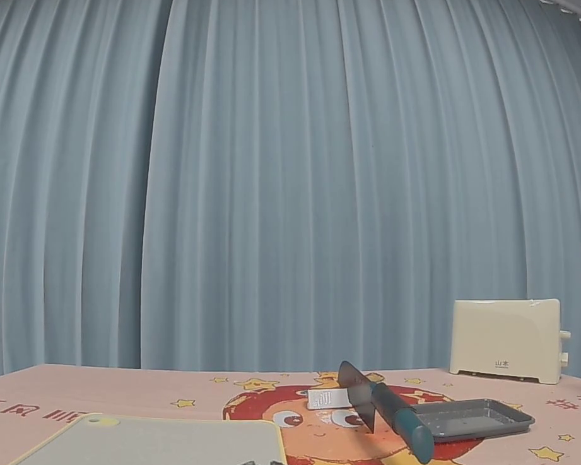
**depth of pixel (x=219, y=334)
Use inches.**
That's 45.4 inches.

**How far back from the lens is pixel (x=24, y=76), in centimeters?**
Somewhere near 129.6 centimeters.

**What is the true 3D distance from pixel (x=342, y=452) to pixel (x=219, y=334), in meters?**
0.938 meters or so.

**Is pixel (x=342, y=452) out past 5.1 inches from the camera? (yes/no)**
yes

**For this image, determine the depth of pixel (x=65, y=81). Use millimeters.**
Around 1268 millimeters.

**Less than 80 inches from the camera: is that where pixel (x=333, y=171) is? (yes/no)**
yes

